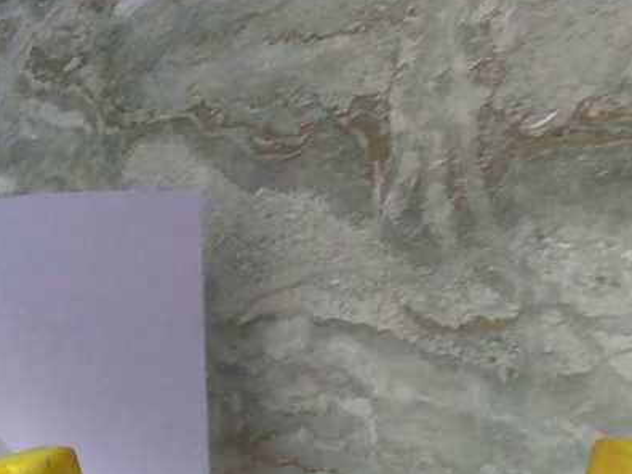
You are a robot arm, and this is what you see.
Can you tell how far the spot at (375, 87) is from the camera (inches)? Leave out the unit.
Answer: 9.6
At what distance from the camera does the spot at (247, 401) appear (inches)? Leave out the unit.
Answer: 10.1
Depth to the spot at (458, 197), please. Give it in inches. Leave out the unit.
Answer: 8.4
